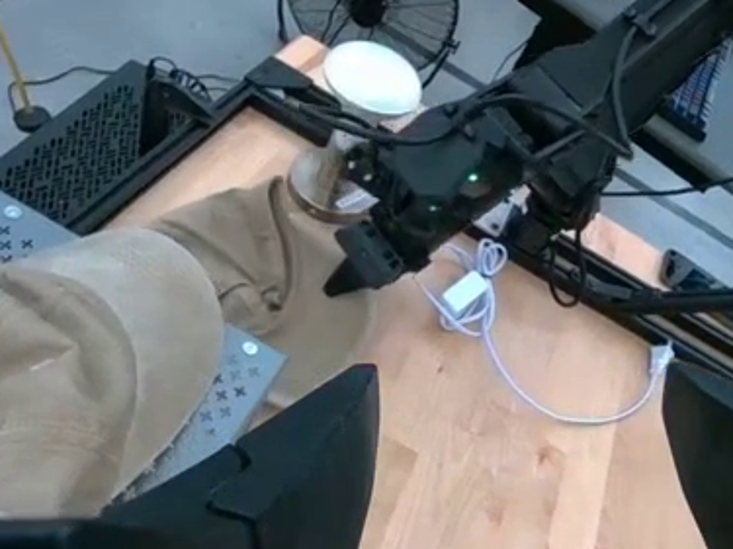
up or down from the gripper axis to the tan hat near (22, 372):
Down.
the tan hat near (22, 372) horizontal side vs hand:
Left.
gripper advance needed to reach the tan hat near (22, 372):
13.5cm.
